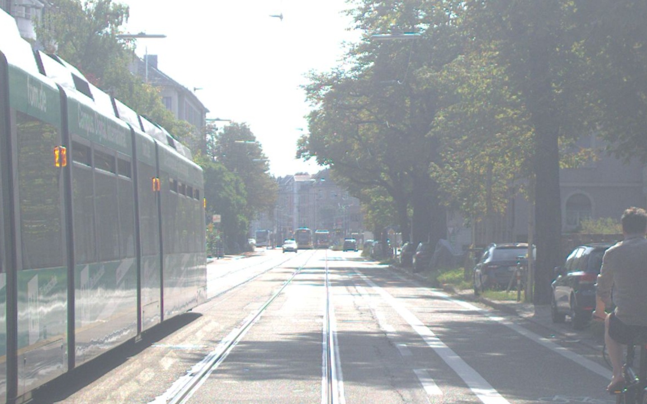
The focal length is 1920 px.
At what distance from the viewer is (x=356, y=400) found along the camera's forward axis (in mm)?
18533

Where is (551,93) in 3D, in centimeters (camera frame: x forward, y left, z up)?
(4052, -482, 227)

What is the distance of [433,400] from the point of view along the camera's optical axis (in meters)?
18.7

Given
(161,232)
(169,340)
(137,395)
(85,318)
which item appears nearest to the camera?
(85,318)

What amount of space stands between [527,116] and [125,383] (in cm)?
2211

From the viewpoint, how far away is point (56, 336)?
52.1ft

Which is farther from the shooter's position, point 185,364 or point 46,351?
point 185,364

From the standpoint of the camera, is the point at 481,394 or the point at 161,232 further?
the point at 161,232

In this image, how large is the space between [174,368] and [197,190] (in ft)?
31.9

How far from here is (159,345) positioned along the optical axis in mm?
27506

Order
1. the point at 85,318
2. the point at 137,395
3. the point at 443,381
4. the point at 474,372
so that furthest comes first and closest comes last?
the point at 474,372 → the point at 443,381 → the point at 137,395 → the point at 85,318

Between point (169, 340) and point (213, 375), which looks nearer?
point (213, 375)

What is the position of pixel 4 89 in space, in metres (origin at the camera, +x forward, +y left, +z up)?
(13.90, 2.31, 0.81)

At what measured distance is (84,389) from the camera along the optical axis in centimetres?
1961

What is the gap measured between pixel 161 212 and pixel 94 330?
6805mm

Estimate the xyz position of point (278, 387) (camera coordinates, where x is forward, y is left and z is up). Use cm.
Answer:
(1997, 47, -193)

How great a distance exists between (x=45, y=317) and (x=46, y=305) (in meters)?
0.10

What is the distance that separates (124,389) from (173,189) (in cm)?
855

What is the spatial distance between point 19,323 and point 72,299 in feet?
9.43

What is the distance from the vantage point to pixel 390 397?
746 inches

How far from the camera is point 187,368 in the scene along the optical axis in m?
22.6

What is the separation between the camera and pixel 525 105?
134ft

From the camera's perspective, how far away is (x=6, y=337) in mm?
13569
